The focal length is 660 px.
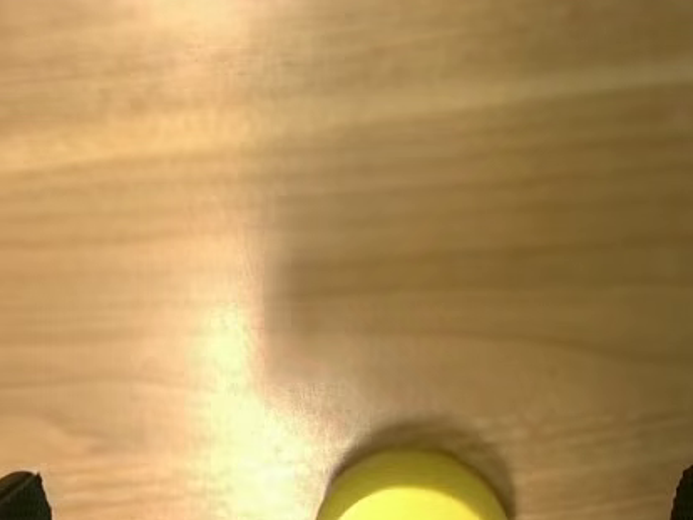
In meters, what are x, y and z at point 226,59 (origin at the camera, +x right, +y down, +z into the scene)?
(-0.029, -0.049, 0.161)

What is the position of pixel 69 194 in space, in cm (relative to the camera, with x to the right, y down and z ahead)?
(-7.1, -1.7, 16.9)

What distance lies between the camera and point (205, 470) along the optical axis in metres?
0.175

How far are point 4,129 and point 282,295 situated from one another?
0.273 ft

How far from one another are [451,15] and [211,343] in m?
0.101

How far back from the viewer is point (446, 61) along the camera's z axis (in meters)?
0.157

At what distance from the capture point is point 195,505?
0.580ft

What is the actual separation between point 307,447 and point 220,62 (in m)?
0.101

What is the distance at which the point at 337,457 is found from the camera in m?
0.171

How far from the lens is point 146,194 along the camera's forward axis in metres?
0.167

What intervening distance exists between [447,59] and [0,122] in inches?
4.50

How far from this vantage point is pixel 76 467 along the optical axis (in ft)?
0.587

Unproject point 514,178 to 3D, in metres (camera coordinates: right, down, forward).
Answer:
(0.041, -0.020, 0.159)

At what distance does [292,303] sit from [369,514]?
54mm

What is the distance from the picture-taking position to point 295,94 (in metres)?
0.161

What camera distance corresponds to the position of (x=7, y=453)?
0.180 m

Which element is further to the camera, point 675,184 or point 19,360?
point 19,360

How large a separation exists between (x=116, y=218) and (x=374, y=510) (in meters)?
0.097

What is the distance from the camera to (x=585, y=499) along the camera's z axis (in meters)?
0.167
